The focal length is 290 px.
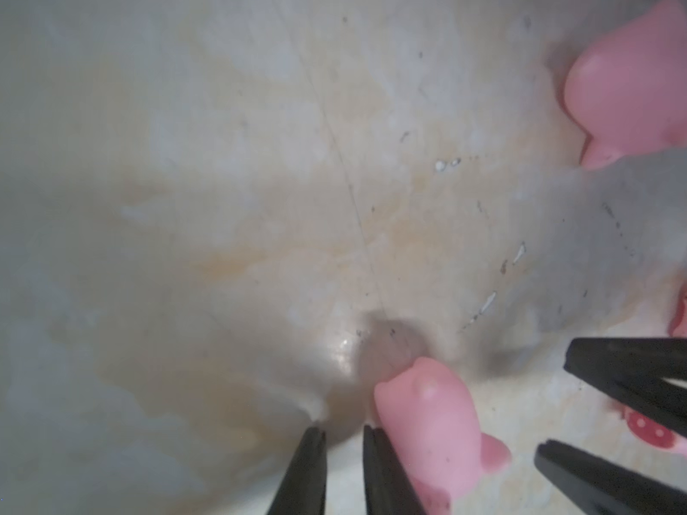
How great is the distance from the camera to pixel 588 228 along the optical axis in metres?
0.122

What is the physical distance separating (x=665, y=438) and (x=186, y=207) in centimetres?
21.2

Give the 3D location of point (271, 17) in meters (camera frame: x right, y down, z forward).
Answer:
(-0.017, -0.053, 0.070)

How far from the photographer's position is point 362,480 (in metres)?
0.101

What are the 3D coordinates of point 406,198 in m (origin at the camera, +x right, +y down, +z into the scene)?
(0.019, -0.017, 0.090)

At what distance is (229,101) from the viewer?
0.070m

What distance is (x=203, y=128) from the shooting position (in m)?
0.069

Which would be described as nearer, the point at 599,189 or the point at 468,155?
the point at 468,155

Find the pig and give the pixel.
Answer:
(428, 424)

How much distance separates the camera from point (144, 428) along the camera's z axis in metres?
0.073

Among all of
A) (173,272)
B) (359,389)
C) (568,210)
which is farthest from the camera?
(568,210)

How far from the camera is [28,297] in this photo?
61 mm

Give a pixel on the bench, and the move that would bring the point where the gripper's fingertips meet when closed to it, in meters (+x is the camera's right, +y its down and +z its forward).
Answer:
[138,178], offset (-0.044, -0.071, -0.028)

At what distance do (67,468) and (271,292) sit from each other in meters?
0.065

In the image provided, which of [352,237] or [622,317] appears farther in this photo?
[622,317]

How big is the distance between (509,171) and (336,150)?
63mm

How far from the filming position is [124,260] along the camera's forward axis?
67 mm

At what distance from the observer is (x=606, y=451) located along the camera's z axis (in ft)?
0.513
